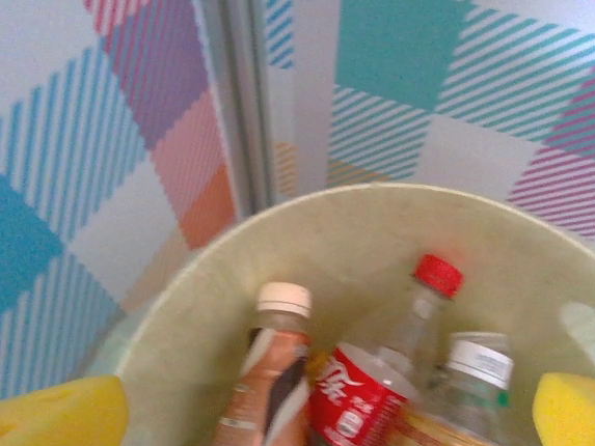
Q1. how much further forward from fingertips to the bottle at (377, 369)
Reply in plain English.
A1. Something like 11.4 centimetres.

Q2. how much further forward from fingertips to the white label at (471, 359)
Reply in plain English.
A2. Something like 9.7 centimetres.

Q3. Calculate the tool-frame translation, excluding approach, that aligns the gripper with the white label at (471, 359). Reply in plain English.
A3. To line the gripper up with the white label at (471, 359) in its own frame, it should move 7.6 centimetres to the right and 7.7 centimetres down.

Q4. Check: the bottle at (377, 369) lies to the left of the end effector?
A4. no

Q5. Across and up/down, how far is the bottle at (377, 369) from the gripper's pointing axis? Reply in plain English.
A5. The alignment correction needed for the bottle at (377, 369) in the gripper frame is 2.9 centimetres to the right and 10.0 centimetres down.

